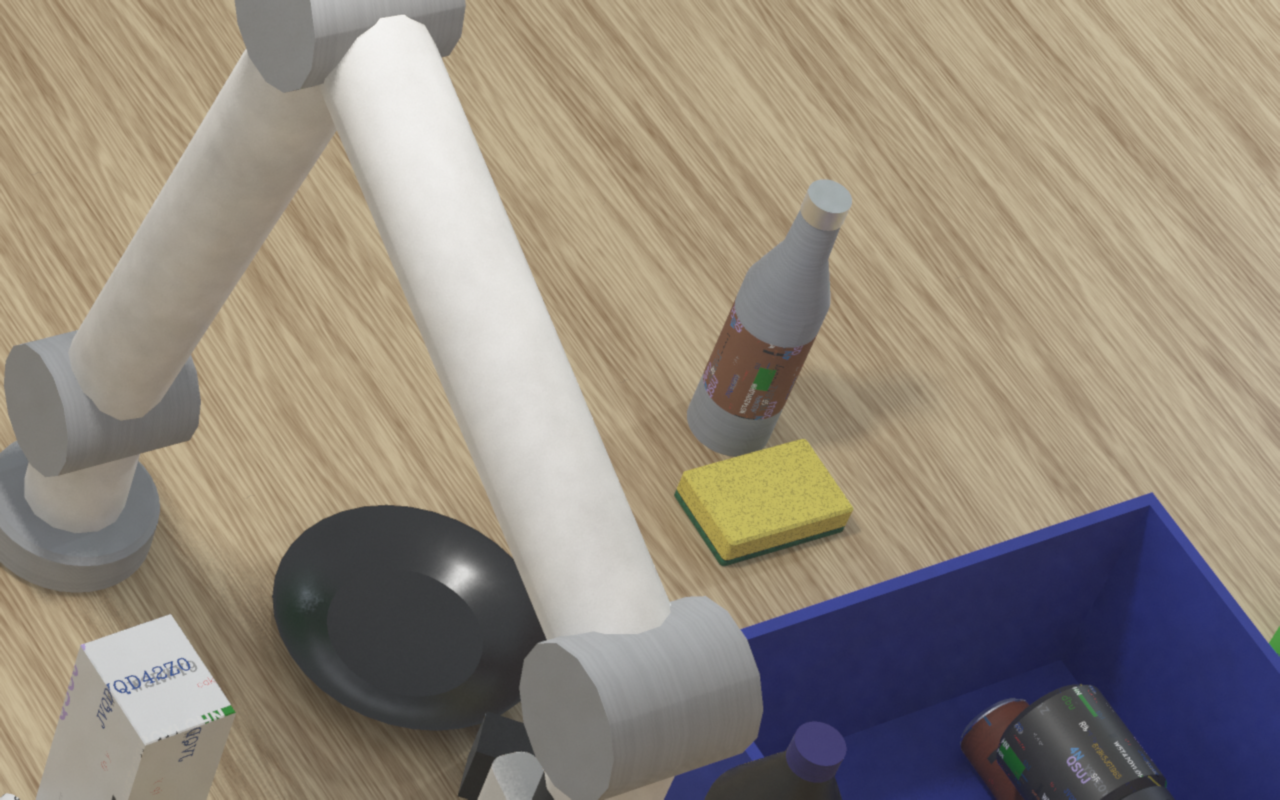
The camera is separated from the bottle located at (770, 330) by 2.7 m.
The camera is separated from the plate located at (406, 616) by 2.7 m.
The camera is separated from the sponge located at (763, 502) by 2.8 m.
